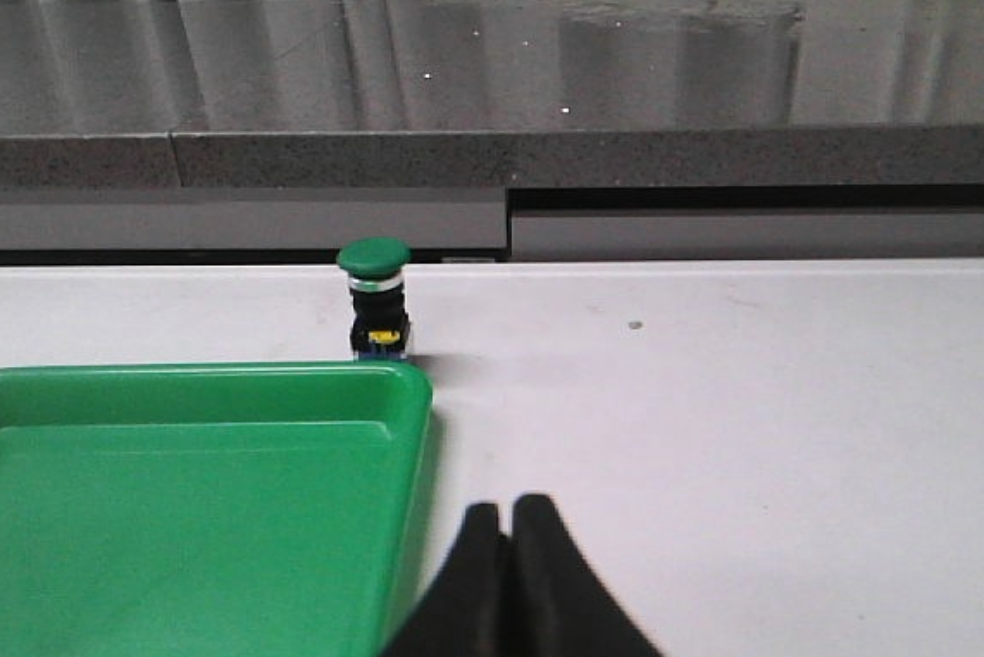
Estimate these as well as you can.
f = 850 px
* **the round green cap observed depth (centimetres):** 43.9
* **the green tray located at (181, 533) depth along approach from the gripper tips (centimetres):** 22.0
* **lateral move to align with the green tray (centimetres; use signs: + is right):** -14.5
* **the round green cap L/R of the jaws:** left
